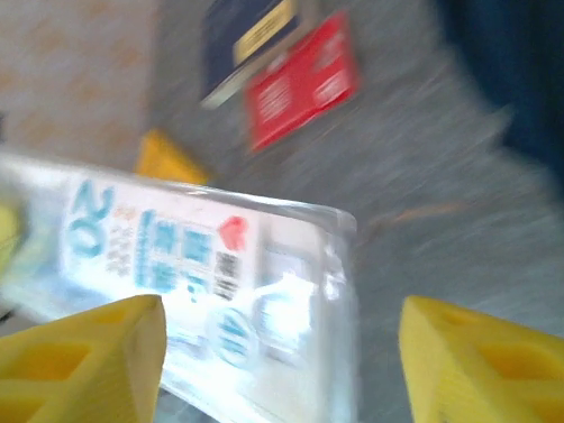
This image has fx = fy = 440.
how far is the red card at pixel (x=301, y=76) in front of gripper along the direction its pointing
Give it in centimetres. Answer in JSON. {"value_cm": 33.3}
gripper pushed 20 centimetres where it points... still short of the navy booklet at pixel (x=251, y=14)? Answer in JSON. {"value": true}
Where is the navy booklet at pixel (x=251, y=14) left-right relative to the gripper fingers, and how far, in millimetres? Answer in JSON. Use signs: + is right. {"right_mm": -36}
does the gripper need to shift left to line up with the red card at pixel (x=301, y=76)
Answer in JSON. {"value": false}
